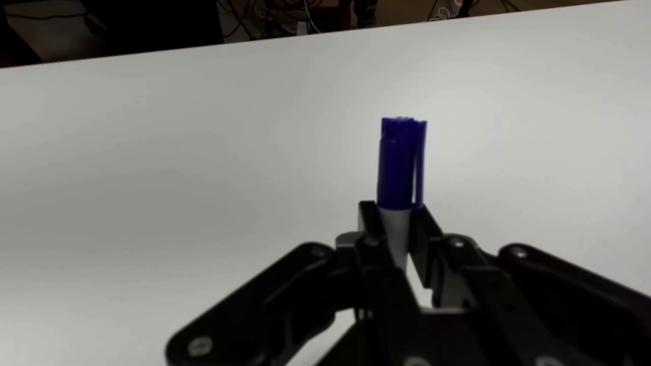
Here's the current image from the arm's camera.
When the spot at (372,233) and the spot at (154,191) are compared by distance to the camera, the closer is the spot at (372,233).
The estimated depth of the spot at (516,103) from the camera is 41 cm.
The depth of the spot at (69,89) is 37 cm.
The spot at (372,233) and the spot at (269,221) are 19 cm apart.
